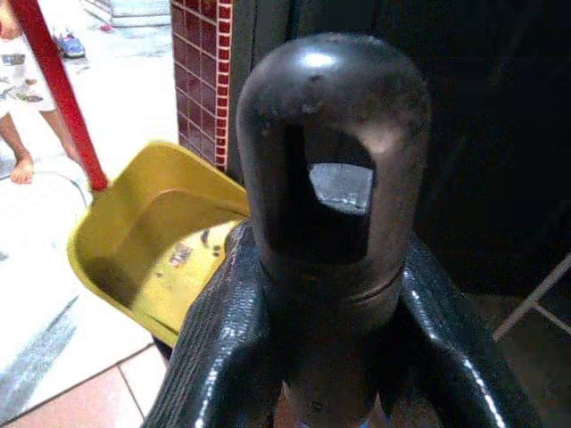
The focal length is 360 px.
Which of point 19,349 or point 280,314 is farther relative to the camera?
point 19,349

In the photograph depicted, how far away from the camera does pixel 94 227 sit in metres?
0.47

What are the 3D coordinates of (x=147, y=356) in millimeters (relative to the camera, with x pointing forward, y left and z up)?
(839, 322, -341)

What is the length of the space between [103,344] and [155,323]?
46.6 cm

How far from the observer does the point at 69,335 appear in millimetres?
854

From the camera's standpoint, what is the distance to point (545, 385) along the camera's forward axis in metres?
0.87

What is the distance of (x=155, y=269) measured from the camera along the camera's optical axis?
537mm

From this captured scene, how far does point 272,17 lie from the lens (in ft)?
1.78

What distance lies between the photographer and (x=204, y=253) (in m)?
0.56

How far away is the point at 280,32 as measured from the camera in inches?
22.13

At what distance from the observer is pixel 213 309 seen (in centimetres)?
6.1

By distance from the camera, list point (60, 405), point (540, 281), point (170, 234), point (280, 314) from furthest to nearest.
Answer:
point (540, 281) > point (60, 405) > point (170, 234) > point (280, 314)

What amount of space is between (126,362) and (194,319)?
0.90 meters

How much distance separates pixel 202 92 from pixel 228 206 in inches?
8.62

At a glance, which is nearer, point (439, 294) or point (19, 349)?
point (439, 294)

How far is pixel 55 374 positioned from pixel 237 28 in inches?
31.73

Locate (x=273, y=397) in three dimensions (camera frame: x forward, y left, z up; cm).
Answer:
(6.6, 0.2, -3.4)

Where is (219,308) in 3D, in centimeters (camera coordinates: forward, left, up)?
(6.1, 1.1, -1.7)

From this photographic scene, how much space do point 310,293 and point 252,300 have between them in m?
0.01

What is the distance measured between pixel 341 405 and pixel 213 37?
568 mm

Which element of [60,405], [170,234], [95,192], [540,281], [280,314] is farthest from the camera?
[540,281]

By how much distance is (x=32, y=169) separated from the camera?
1.29m

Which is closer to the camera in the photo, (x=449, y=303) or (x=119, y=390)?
(x=449, y=303)
